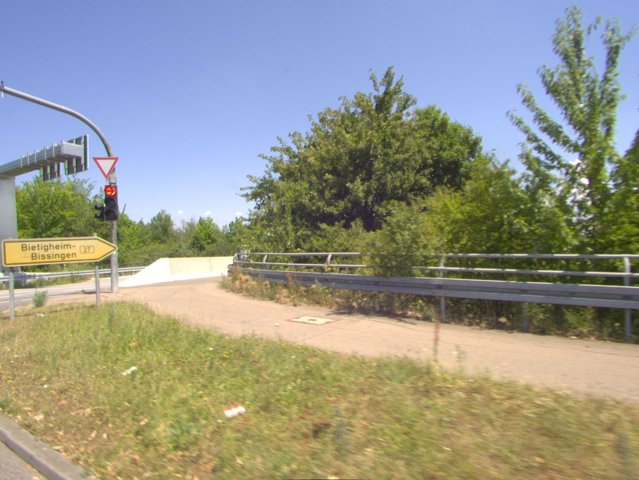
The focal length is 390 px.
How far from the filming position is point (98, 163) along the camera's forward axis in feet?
43.6

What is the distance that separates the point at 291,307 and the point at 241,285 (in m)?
3.18

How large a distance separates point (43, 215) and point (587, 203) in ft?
128

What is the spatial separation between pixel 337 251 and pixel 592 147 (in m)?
5.84

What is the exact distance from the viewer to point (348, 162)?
38.2 feet

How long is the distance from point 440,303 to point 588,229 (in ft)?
9.70

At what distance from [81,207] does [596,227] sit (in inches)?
1504

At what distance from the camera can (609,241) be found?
620 cm

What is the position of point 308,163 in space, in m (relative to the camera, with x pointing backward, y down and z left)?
(-14.14, -2.62, 0.40)

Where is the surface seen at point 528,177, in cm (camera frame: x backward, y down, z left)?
(-692, -107, -369)

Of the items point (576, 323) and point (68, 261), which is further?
point (68, 261)

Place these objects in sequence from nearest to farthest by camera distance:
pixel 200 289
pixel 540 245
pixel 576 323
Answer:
pixel 576 323
pixel 540 245
pixel 200 289

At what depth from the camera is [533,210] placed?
648 centimetres

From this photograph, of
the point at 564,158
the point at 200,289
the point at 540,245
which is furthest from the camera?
the point at 200,289

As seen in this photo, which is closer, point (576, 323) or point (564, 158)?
point (576, 323)

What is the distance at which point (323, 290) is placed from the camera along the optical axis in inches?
333

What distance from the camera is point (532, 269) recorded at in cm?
741

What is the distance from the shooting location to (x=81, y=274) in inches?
1202

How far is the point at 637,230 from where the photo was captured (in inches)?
228

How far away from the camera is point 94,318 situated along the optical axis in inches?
256

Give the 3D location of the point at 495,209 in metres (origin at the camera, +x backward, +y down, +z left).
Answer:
(-7.29, -0.54, -3.27)

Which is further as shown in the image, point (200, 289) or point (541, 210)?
point (200, 289)

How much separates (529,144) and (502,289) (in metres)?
2.24
